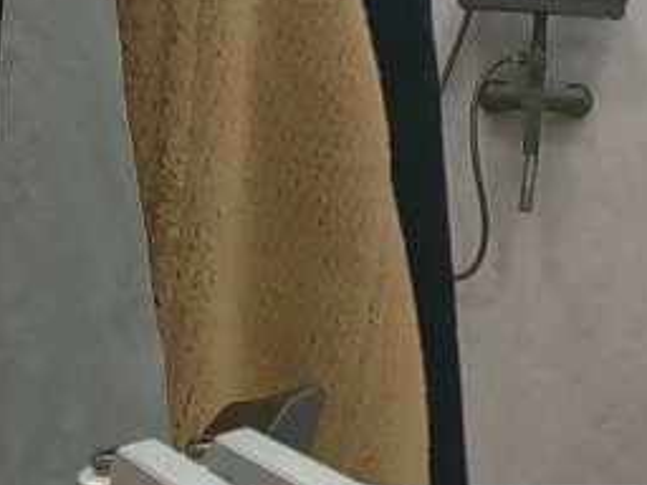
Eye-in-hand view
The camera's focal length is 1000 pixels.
Of the pair point (274, 66) and point (483, 322), the one farther out is point (483, 322).
Of the pair point (580, 8) and point (334, 6), the one farther out is point (580, 8).
Of the pair point (420, 66) and point (481, 39), the one farther out is point (481, 39).
